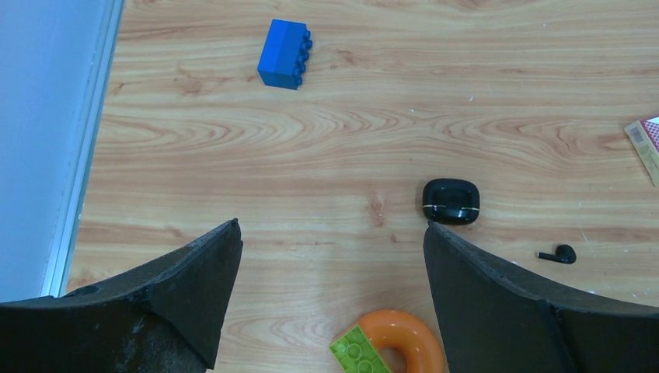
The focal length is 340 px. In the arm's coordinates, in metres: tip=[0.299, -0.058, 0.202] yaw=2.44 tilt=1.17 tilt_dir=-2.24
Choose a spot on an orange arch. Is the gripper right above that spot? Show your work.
Orange arch: at (394, 330)
Where the gripper would land: (347, 260)
Offset right in the picture ≈ 0.042 m
Offset up in the picture ≈ -0.062 m
Picture right, in the arm's axes = (cos(yaw), sin(yaw)) = (cos(2.44), sin(2.44)) = (-0.764, 0.645)
Picture up, in the arm's axes = (-sin(yaw), cos(yaw)) = (-0.645, -0.764)
Move = offset right × picture right + offset up × picture up = 0.042 × (-0.764, 0.645) + (-0.062) × (-0.645, -0.764) = (0.008, 0.074) m
New position = tip + move = (0.299, -0.058) + (0.008, 0.074) = (0.307, 0.016) m
Length of the move = √(0.008² + 0.074²) = 0.074 m
Lined up (within 0.02 m)? 0.074 ≥ 0.02, so no
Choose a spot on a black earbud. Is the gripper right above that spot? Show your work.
Black earbud: at (566, 256)
Where the gripper would land: (347, 260)
Offset right in the picture ≈ 0.201 m
Offset up in the picture ≈ 0.004 m
Picture right, in the arm's axes = (cos(yaw), sin(yaw)) = (cos(2.44), sin(2.44)) = (-0.764, 0.645)
Picture up, in the arm's axes = (-sin(yaw), cos(yaw)) = (-0.645, -0.764)
Move = offset right × picture right + offset up × picture up = 0.201 × (-0.764, 0.645) + 0.004 × (-0.645, -0.764) = (-0.156, 0.127) m
New position = tip + move = (0.299, -0.058) + (-0.156, 0.127) = (0.143, 0.069) m
Length of the move = √((-0.156)² + 0.127²) = 0.201 m
Lined up (within 0.02 m)? 0.201 ≥ 0.02, so no
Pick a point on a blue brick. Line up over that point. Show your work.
Blue brick: at (284, 56)
Where the gripper would land: (347, 260)
Offset right in the picture ≈ -0.066 m
Offset up in the picture ≈ 0.208 m
Picture right, in the arm's axes = (cos(yaw), sin(yaw)) = (cos(2.44), sin(2.44)) = (-0.764, 0.645)
Picture up, in the arm's axes = (-sin(yaw), cos(yaw)) = (-0.645, -0.764)
Move = offset right × picture right + offset up × picture up = -0.066 × (-0.764, 0.645) + 0.208 × (-0.645, -0.764) = (-0.084, -0.201) m
New position = tip + move = (0.299, -0.058) + (-0.084, -0.201) = (0.215, -0.259) m
Length of the move = √((-0.084)² + (-0.201)²) = 0.218 m
Lined up before the move (within 0.02 m)? 0.218 ≥ 0.02, so no
